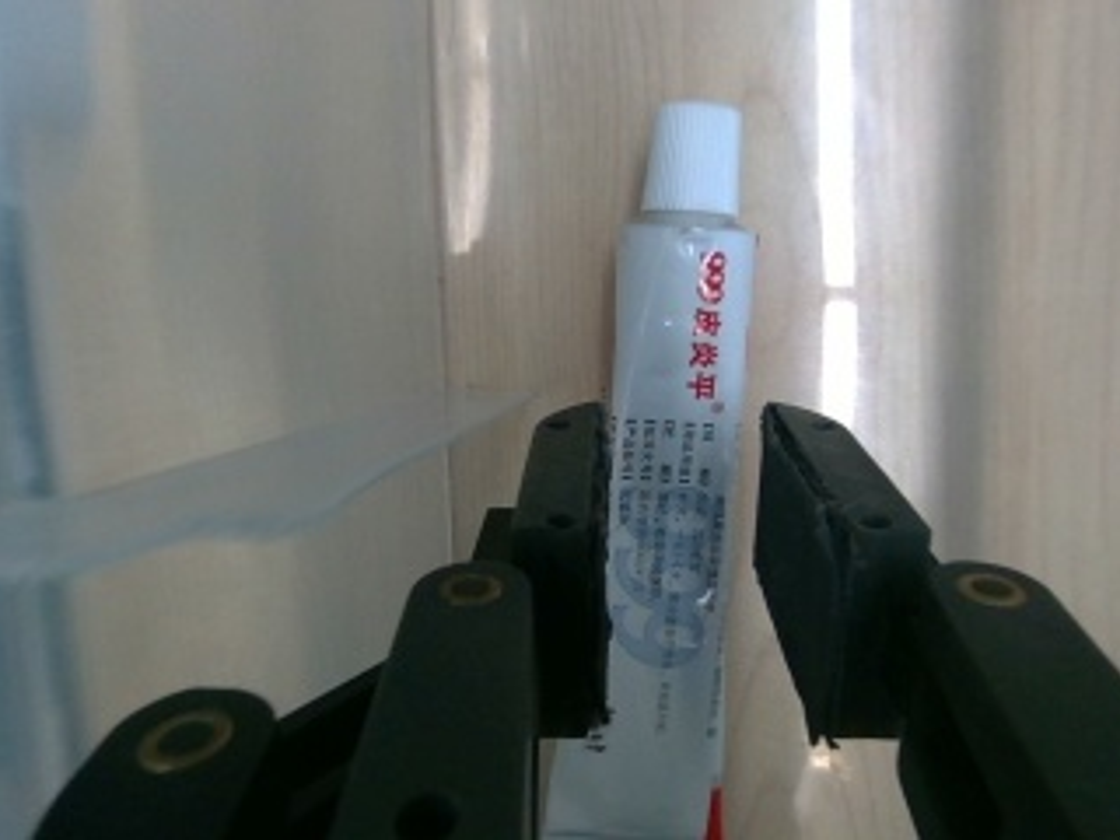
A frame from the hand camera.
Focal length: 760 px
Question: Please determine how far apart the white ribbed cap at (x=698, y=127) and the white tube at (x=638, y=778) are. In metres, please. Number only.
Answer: 0.084

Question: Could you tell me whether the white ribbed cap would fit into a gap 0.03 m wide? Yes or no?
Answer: Yes.

